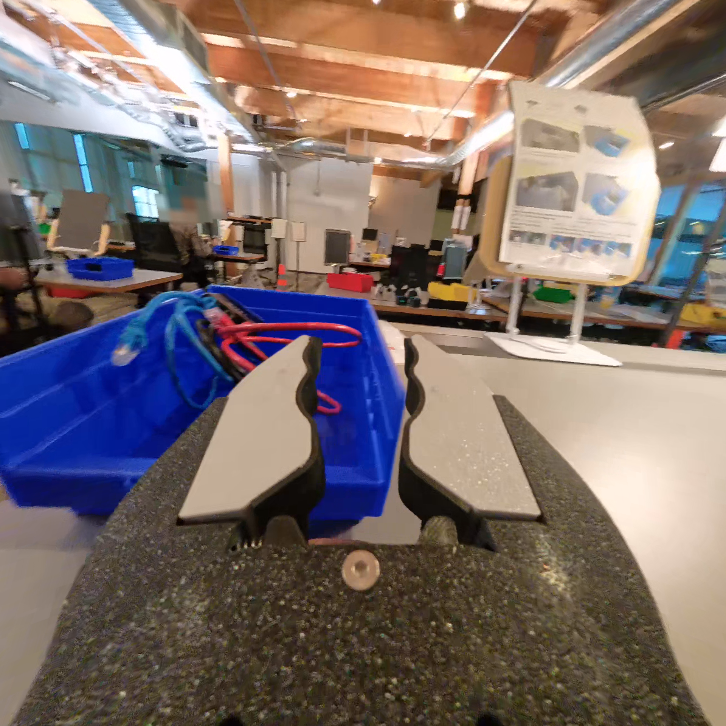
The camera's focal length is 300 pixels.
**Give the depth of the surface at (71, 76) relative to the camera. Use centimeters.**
Depth: 444.6 centimeters.

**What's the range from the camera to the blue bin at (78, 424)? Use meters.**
0.197 meters, roughly.

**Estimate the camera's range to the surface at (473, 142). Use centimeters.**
About 485.6 centimeters from the camera.

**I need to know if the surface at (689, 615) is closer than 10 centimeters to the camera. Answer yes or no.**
No.

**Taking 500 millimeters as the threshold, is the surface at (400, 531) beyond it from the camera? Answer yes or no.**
No.

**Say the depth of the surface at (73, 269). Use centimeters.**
Estimated at 179.8 centimeters.

